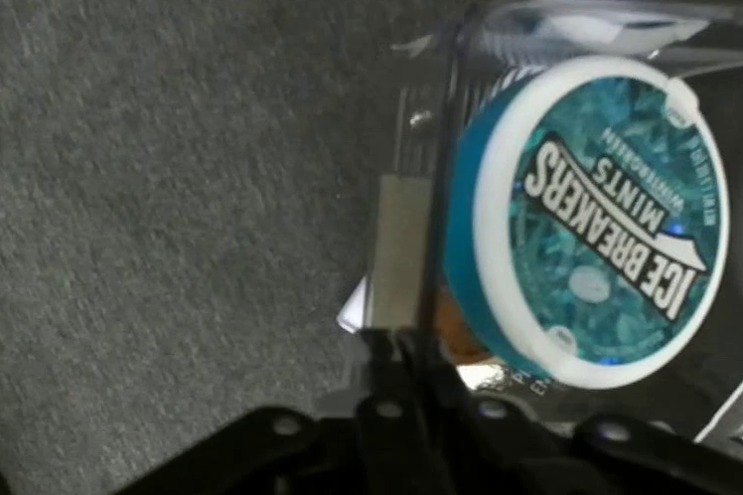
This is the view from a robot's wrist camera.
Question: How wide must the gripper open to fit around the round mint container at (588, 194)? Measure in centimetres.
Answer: About 7 centimetres.

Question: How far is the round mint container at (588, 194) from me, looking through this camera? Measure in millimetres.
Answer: About 160 millimetres.

